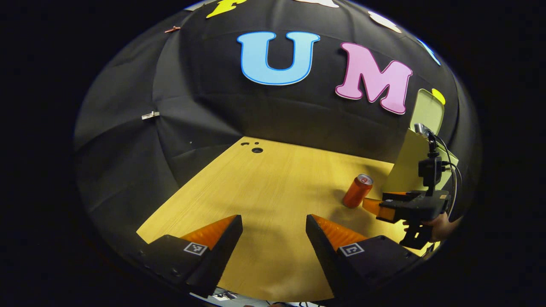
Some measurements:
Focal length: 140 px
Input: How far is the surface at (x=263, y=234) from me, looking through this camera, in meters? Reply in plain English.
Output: In camera coordinates, the surface at (x=263, y=234) has a depth of 0.284 meters.
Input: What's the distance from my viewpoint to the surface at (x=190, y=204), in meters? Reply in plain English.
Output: Along the camera's viewing axis, the surface at (x=190, y=204) is 0.330 meters out.
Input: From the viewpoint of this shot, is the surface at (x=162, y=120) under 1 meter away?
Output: yes
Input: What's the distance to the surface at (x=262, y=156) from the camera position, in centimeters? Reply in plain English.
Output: Along the camera's viewing axis, the surface at (x=262, y=156) is 61.5 centimeters out.
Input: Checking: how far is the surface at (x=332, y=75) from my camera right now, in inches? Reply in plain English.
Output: The surface at (x=332, y=75) is at a depth of 16.0 inches.
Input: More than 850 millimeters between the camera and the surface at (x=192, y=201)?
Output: no
